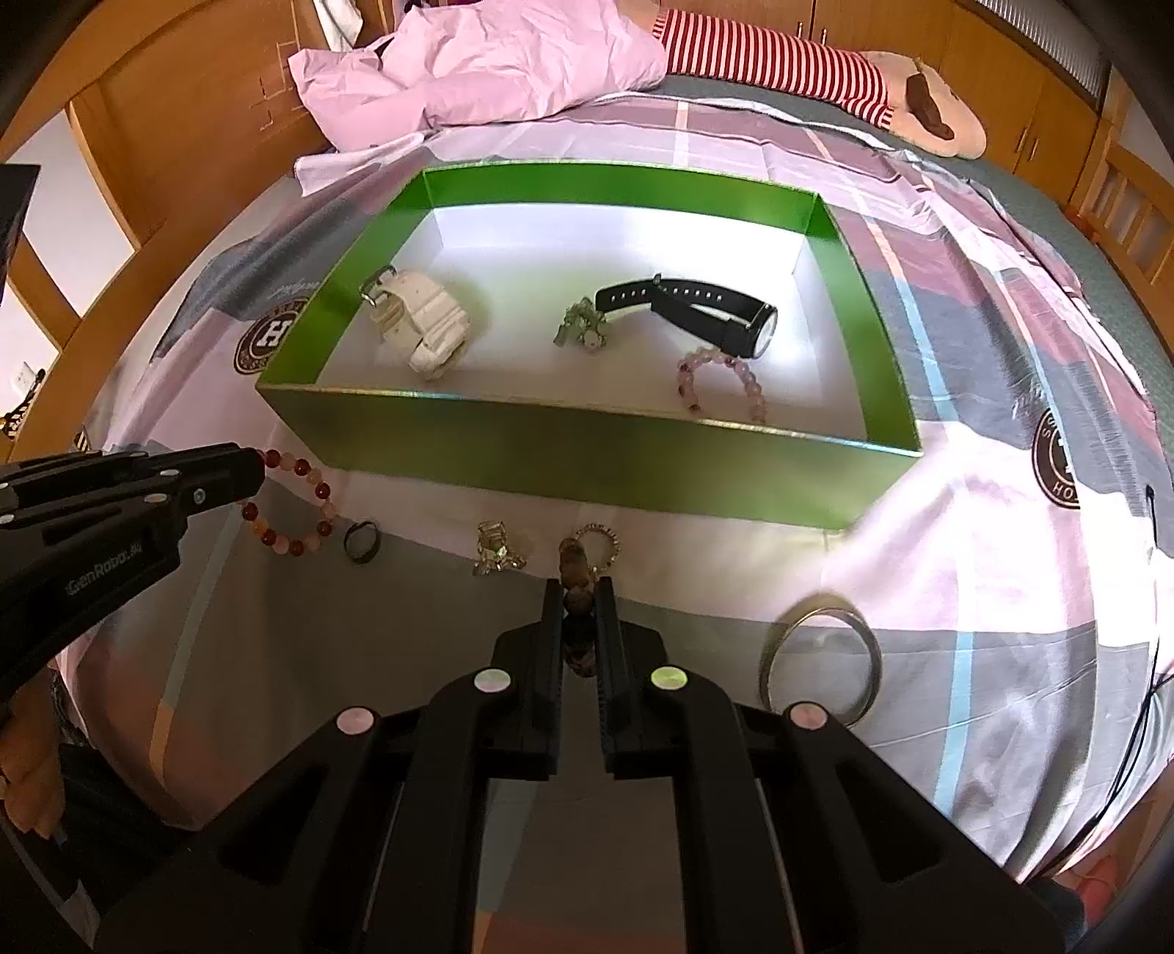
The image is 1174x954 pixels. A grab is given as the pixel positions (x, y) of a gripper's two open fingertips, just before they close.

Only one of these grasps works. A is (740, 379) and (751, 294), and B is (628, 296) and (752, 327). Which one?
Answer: A

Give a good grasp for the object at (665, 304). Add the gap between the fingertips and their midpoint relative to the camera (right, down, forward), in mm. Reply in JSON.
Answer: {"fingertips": [[679, 360], [708, 276]], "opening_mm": 85, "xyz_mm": [70, -100, 255]}

